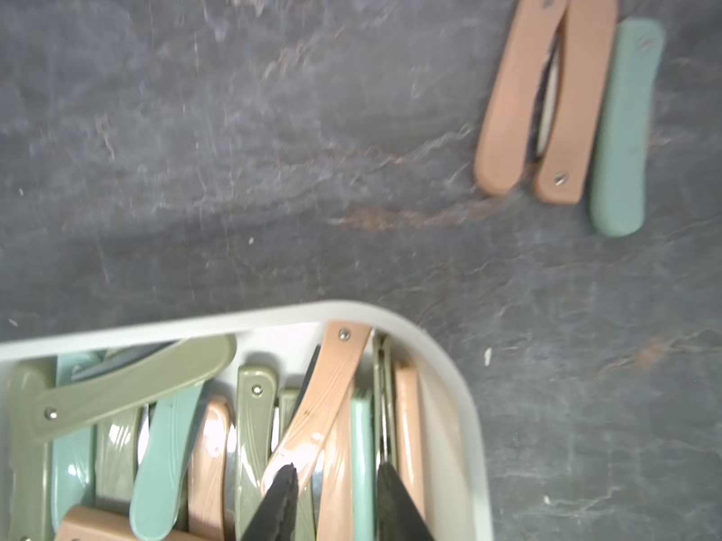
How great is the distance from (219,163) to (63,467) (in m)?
0.17

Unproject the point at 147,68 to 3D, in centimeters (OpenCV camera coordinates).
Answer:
(-12.0, -10.6, 16.0)

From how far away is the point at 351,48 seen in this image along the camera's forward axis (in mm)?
164

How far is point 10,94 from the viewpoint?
0.516ft

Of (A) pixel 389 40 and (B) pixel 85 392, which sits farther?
(A) pixel 389 40

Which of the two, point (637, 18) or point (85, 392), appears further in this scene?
point (637, 18)

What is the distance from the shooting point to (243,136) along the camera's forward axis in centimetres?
16.4

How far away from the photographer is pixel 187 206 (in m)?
0.16

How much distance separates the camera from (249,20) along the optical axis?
161 millimetres

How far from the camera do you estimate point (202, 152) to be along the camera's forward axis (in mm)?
163

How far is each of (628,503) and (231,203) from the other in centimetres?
27.0

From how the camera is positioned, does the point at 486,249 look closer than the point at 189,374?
No

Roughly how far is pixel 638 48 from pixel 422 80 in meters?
0.10

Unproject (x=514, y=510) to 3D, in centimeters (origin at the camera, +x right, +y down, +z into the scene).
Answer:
(8.5, 12.5, 17.8)

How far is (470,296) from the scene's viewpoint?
17.2cm

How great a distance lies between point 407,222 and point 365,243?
0.084ft

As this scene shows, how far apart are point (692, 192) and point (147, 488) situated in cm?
31.3

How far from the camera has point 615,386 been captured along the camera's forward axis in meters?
0.18

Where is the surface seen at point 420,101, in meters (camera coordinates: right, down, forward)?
(0.031, -0.085, 0.166)

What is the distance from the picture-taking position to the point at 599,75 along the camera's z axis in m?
0.16

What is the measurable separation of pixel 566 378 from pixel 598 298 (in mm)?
44
